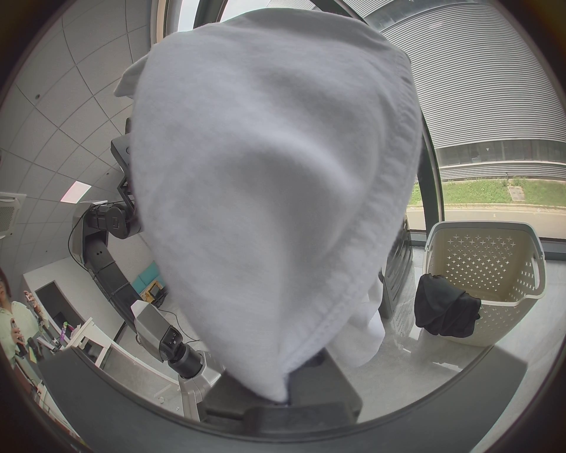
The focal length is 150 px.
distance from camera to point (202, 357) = 34.0 cm
